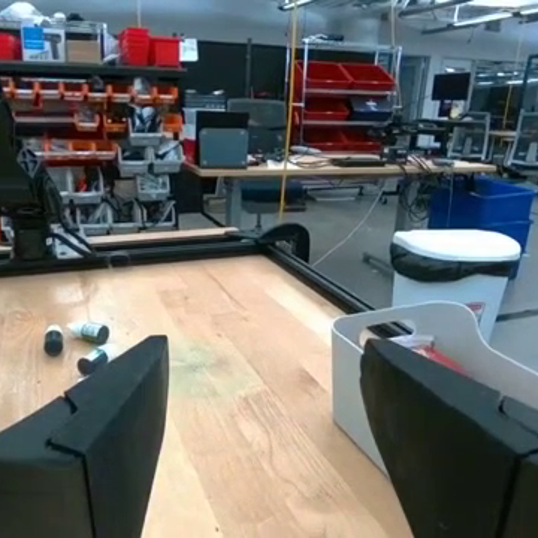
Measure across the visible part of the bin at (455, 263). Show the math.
Physical size ≈ 42.5 cm
Opposite edges: (390, 249), (504, 290)
Apparent size = √((504 - 390)² + (290 - 249)²) = 121 px
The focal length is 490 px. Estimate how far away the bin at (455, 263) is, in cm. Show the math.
Distance from the camera = focal length × physical size / apparent size = 490 × 42.5 / 121 = 172.1 cm
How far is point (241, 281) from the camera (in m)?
0.680
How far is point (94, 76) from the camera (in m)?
2.077
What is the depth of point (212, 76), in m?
4.088
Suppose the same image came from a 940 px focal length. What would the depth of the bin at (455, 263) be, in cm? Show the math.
Distance from the camera = focal length × physical size / apparent size = 940 × 42.5 / 121 = 330.2 cm
